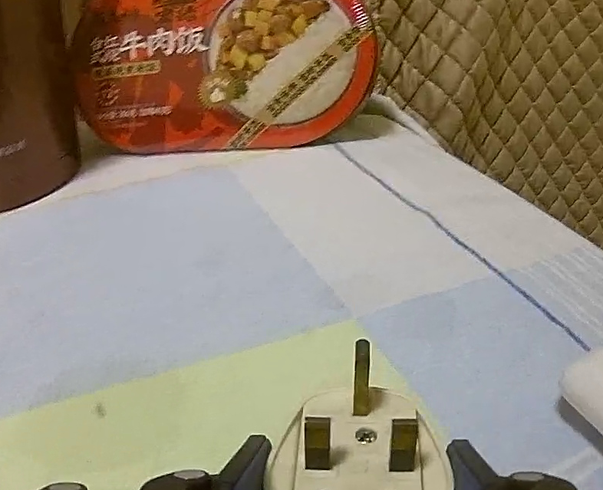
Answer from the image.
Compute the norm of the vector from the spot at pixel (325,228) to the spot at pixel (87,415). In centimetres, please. About 15.3 centimeters.
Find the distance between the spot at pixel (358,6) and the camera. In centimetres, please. About 35.6 centimeters.
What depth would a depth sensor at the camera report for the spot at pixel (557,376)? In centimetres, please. About 19.4 centimeters.
